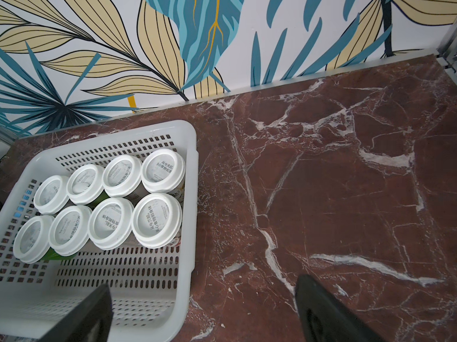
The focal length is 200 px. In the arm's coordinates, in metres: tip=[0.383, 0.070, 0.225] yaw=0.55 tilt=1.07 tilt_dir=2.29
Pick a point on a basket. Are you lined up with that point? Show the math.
Basket: pixel (16, 297)
Going straight down, the gripper lands at: (250, 302)
Offset right in the image ≈ -0.366 m
Offset up in the image ≈ 0.002 m
Image right, in the arm's axes = (cos(yaw), sin(yaw)) = (cos(0.55), sin(0.55)) = (0.853, 0.523)
Image up, in the arm's axes = (-sin(yaw), cos(yaw)) = (-0.523, 0.853)
Move = offset right * image right + offset up * image up = -0.366 * (0.853, 0.523) + 0.002 * (-0.523, 0.853) = (-0.313, -0.190) m
Target = tip + move = (0.383, 0.070) + (-0.313, -0.190) = (0.070, -0.120) m
Distance to move = sqrt((-0.313)^2 + (-0.190)^2) = 0.366 m
Lined up (within 0.02 m)? 0.366 >= 0.02, so no
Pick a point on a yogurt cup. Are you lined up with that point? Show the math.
Yogurt cup: pixel (156, 214)
Going straight down, the gripper lands at: (250, 302)
Offset right in the image ≈ -0.112 m
Offset up in the image ≈ 0.097 m
Image right, in the arm's axes = (cos(yaw), sin(yaw)) = (cos(0.55), sin(0.55)) = (0.853, 0.523)
Image up, in the arm's axes = (-sin(yaw), cos(yaw)) = (-0.523, 0.853)
Move = offset right * image right + offset up * image up = -0.112 * (0.853, 0.523) + 0.097 * (-0.523, 0.853) = (-0.146, 0.024) m
Target = tip + move = (0.383, 0.070) + (-0.146, 0.024) = (0.237, 0.094) m
Distance to move = sqrt((-0.146)^2 + 0.024^2) = 0.148 m
Lined up (within 0.02 m)? 0.148 >= 0.02, so no
